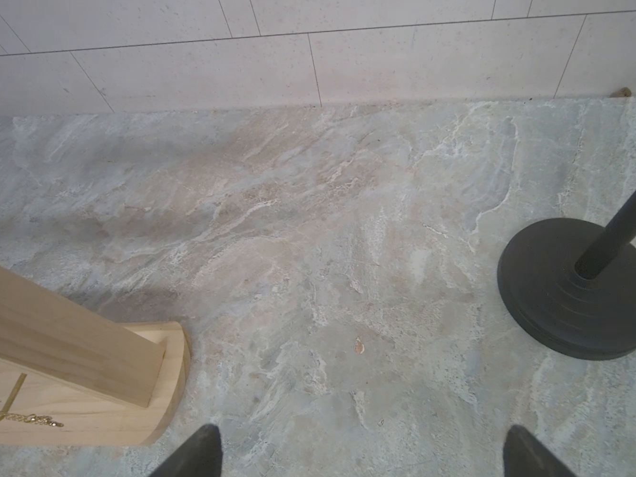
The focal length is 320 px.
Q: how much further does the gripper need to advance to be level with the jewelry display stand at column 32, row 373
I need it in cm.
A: Still 6.3 centimeters.
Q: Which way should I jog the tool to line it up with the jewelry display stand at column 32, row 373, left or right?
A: For the jewelry display stand at column 32, row 373, it's left.
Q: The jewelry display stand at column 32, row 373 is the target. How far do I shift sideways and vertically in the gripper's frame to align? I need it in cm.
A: The gripper should go 17.5 centimeters left and 4.0 centimeters down.
